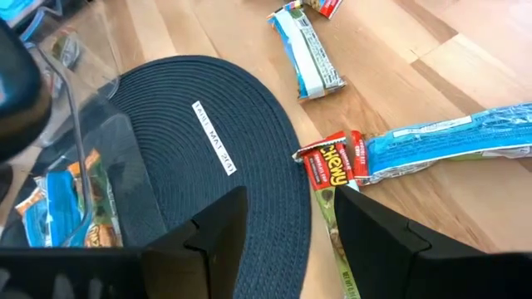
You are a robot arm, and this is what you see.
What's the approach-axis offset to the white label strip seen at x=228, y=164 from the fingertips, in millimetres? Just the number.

129

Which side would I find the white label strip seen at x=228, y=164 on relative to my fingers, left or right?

left

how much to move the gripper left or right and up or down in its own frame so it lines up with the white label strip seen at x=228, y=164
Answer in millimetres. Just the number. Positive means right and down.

[-47, 39]

